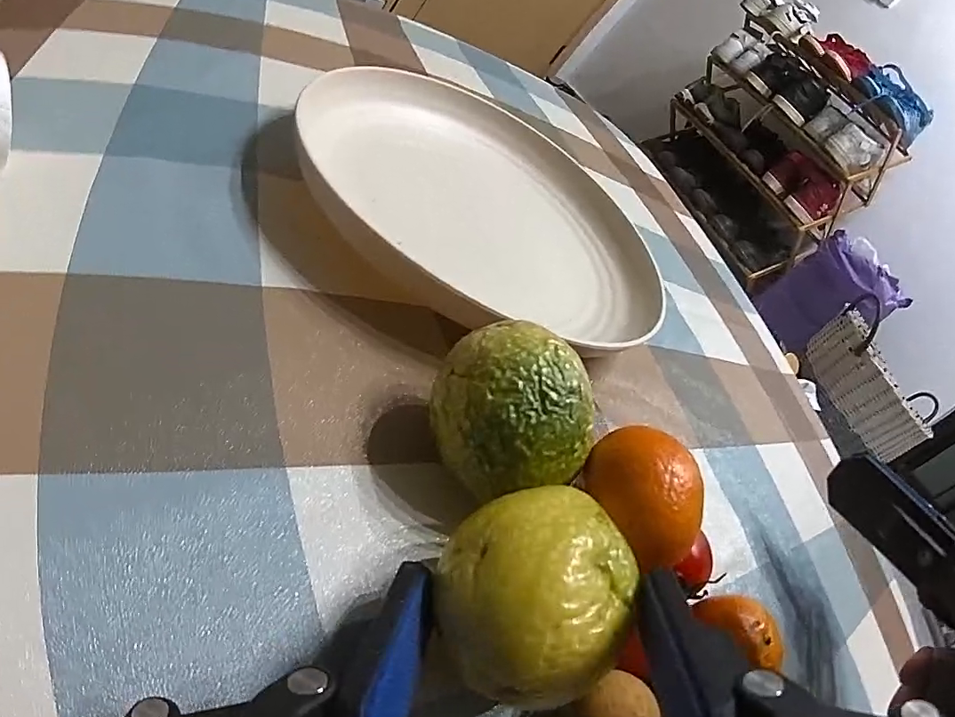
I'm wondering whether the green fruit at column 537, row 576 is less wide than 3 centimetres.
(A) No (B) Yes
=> A
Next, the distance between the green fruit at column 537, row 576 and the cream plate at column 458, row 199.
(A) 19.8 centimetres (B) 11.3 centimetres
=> A
